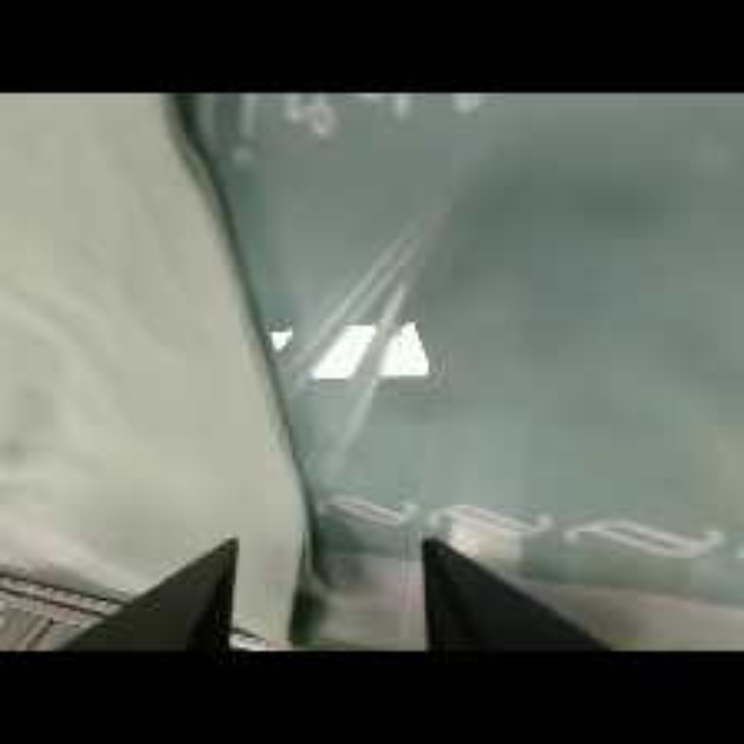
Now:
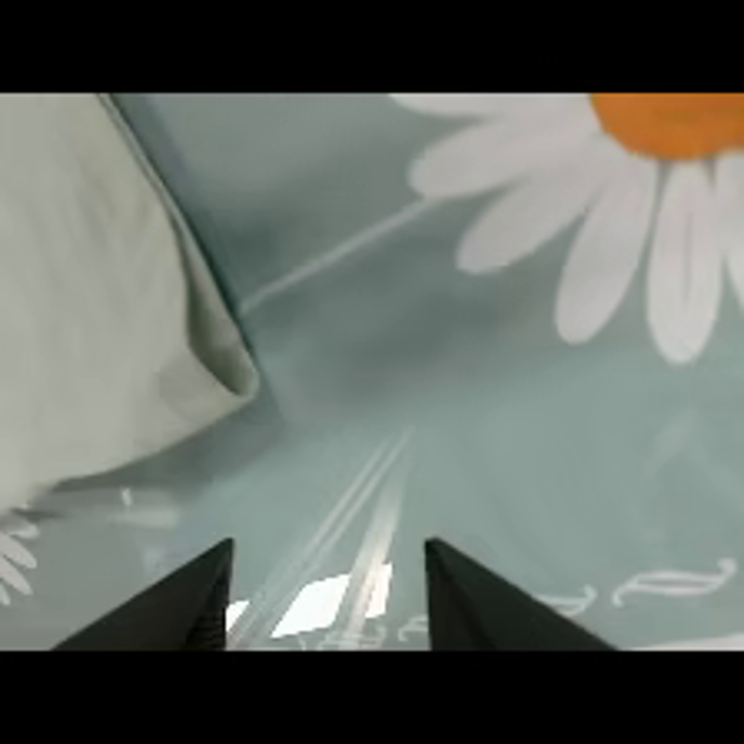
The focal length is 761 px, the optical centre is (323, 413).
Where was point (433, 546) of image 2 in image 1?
on the gripper
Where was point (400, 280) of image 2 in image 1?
out of view
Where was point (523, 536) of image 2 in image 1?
out of view
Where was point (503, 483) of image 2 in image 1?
out of view
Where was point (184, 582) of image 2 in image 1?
on the gripper
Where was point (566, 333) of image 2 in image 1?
out of view
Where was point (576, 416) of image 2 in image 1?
out of view
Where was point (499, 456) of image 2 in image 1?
out of view
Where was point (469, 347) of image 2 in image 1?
out of view
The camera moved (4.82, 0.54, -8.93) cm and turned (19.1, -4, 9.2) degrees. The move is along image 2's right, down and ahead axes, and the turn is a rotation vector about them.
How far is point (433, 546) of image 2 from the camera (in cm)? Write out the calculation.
In image 1: it moves with the camera, so can't triangulate
Depth by eye ≈ 18.9 cm
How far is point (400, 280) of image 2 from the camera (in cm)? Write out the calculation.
In image 1: out of view, so can't triangulate
Depth by eye ≈ 20.2 cm
